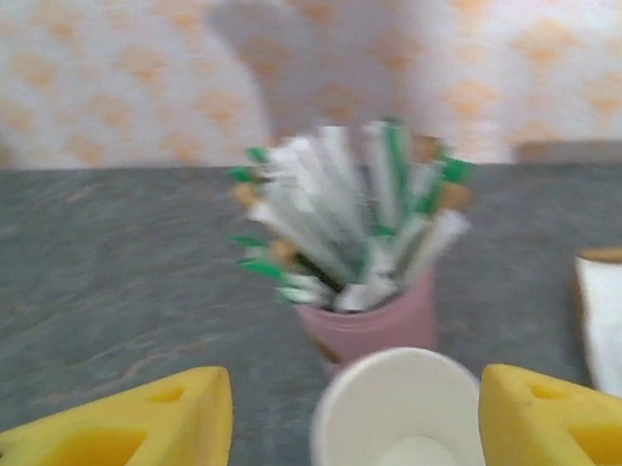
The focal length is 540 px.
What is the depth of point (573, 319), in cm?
49.2
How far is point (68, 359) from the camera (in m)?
0.542
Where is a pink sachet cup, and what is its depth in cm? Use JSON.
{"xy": [344, 337], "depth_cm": 37.7}
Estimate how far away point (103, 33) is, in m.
0.575
